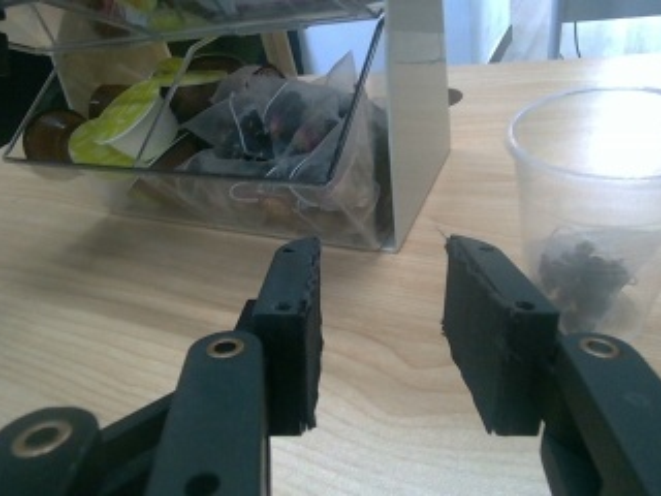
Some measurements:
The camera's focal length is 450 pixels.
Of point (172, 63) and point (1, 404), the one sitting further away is point (172, 63).
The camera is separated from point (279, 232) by twenty-nine centimetres.
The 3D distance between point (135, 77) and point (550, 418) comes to thirty-nine centimetres.
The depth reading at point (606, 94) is seventeen centimetres.
